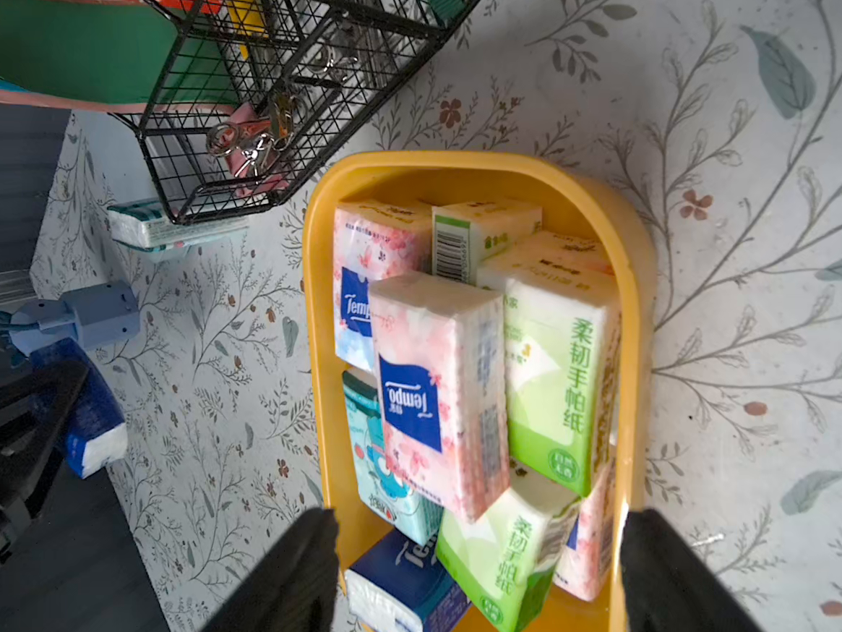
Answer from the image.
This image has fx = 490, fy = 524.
Q1. quick check: the box at [639, 283] left or right of the tool tip
A1. Right

Q2. After a 30 cm push forward along its pointing axis, is the end effector still shy of the blue packet at [85, 425]? (yes/no)
A2. No

Q3. Let me know the depth of the box at [639, 283]. A rough figure will do.
A3. Roughly 15 cm

